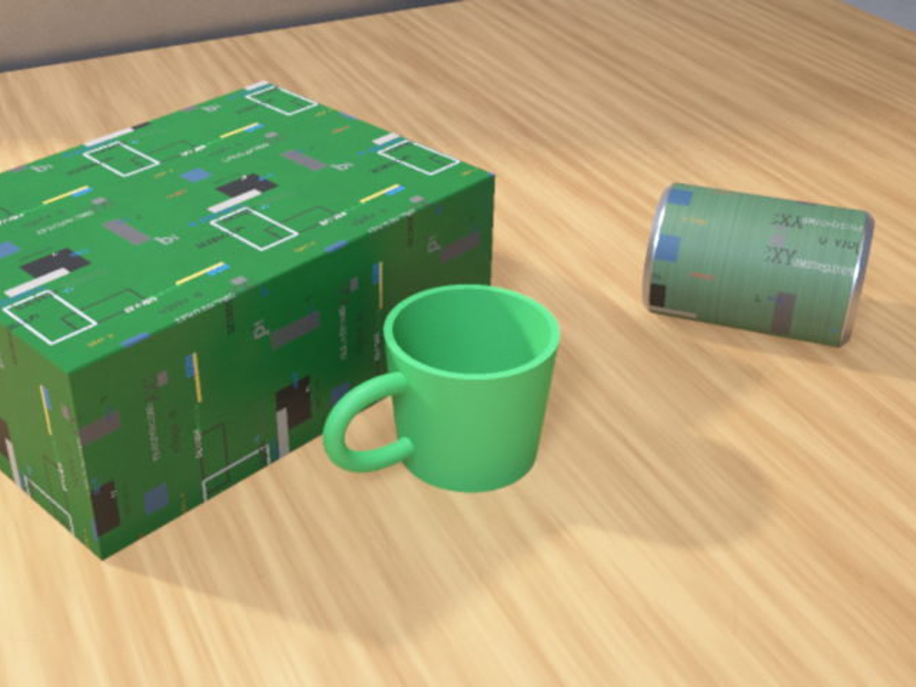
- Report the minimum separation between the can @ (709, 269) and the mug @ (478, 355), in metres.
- ~0.104 metres
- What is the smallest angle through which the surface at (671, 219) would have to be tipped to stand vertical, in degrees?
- ~54°
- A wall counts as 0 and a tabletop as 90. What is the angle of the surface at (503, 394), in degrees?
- ~5°
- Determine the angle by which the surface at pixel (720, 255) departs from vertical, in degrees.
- ~30°
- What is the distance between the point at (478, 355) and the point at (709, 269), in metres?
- ~0.137 metres
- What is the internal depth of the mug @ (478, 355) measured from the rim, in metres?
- ~0.063 metres
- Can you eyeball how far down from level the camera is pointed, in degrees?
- ~33°
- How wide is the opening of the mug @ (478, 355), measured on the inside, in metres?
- ~0.073 metres
